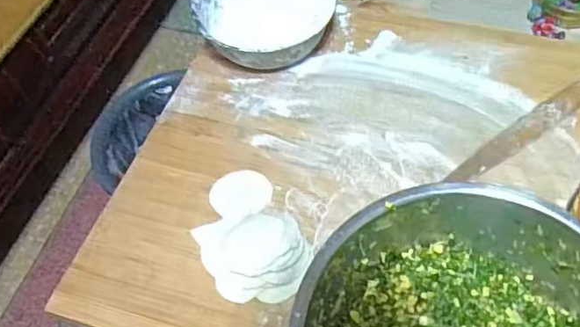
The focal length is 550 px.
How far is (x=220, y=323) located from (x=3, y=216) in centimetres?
72.7

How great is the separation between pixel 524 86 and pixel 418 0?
0.674 ft

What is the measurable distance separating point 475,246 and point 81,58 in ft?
3.04

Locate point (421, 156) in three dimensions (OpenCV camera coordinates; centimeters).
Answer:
(13.4, -0.7, 55.6)

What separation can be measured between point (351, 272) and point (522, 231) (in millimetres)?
140

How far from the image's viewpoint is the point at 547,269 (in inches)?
17.12

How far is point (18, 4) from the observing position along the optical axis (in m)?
0.95

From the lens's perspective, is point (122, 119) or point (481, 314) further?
point (122, 119)

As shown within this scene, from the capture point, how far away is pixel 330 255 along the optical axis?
0.41 m

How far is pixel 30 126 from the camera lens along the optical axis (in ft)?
3.42

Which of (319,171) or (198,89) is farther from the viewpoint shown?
(198,89)

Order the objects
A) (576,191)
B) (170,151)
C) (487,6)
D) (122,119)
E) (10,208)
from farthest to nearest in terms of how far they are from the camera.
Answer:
(10,208) → (122,119) → (487,6) → (170,151) → (576,191)

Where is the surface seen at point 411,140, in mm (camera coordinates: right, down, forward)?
(127, -24, 567)

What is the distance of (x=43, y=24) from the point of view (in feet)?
3.32

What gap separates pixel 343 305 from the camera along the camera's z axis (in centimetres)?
44.2

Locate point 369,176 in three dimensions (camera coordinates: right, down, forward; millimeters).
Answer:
(79, 13, 548)

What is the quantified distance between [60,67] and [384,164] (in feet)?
2.54

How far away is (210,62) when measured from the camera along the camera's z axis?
25.88 inches

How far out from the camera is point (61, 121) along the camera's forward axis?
44.62 inches

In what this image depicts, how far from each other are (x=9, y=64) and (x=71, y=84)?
6.76 inches

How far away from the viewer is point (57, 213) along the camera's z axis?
1.15m

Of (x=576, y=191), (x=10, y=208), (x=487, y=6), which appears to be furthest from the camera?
(x=10, y=208)

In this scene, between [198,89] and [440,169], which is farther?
[198,89]
